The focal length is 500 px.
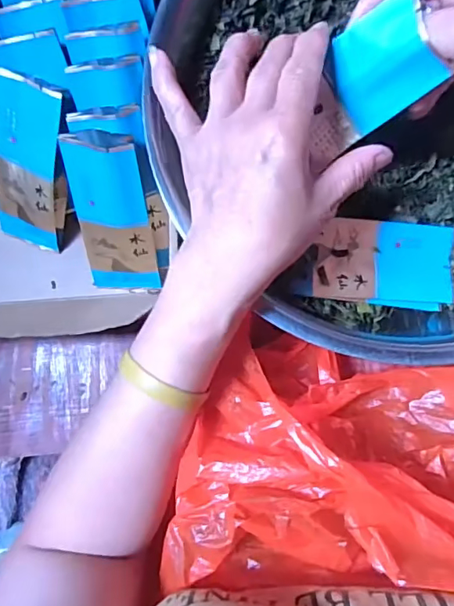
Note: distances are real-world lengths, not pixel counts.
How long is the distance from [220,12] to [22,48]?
140mm

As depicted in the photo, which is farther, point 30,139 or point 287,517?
point 30,139

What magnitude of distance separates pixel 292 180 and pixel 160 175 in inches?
3.77

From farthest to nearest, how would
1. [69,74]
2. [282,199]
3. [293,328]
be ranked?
1. [69,74]
2. [293,328]
3. [282,199]

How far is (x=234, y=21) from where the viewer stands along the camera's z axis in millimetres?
370

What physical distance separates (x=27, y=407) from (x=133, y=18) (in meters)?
0.300

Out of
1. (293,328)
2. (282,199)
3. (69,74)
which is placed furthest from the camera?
(69,74)

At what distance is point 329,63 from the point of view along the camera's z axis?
0.306 m

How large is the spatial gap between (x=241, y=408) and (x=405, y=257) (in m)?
0.166

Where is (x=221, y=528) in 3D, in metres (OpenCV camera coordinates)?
(-0.003, 0.133, 0.289)

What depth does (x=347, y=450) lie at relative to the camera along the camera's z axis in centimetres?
33.4

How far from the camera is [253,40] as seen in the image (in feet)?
1.022

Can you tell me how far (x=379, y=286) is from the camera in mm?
363

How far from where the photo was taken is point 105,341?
0.412 m

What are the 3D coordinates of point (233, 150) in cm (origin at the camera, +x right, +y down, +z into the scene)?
(0.4, -8.3, 28.1)

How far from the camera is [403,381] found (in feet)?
1.156

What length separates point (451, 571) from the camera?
25.1 cm

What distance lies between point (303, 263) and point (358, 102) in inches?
4.06

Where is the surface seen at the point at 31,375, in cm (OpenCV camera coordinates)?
(-16.2, 6.2, 41.1)

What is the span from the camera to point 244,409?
31.2cm

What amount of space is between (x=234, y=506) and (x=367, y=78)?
0.256m

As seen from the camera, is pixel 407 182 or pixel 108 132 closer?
pixel 108 132
